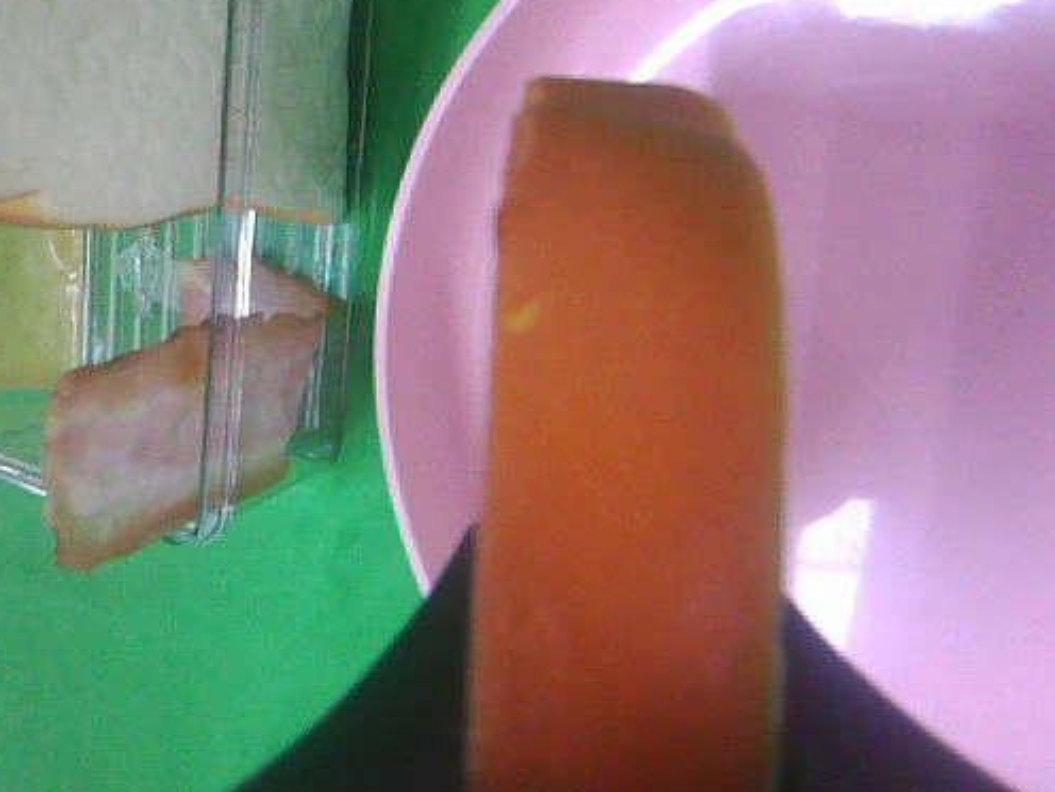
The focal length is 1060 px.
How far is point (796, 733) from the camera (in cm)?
7.7
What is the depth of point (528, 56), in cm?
21.4
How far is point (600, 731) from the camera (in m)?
0.063
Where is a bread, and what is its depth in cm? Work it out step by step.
Location: (624, 588)
Endpoints: (488, 472), (779, 482)
Span in the image = √((779 − 488)² + (482 − 472)²) = 291 px
True span ≈ 1.9 cm
Depth = focal length × true span ÷ span in the image = 1060 × 1.9 ÷ 291 = 6.9 cm
